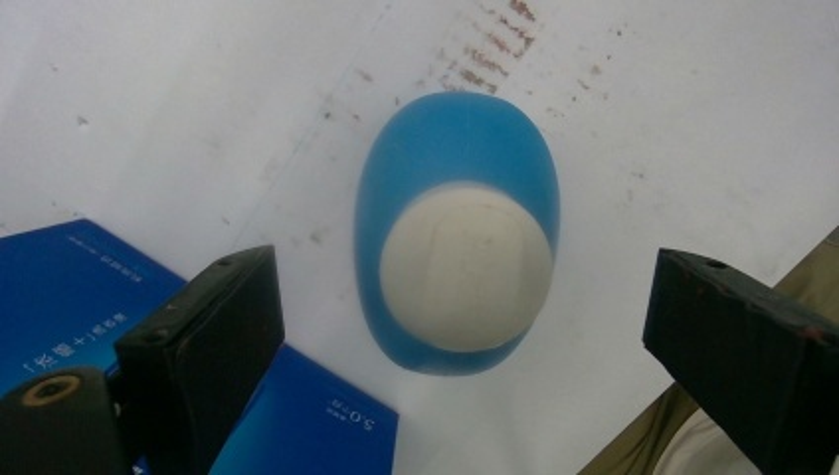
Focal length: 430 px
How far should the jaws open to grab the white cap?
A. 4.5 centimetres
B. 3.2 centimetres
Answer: B
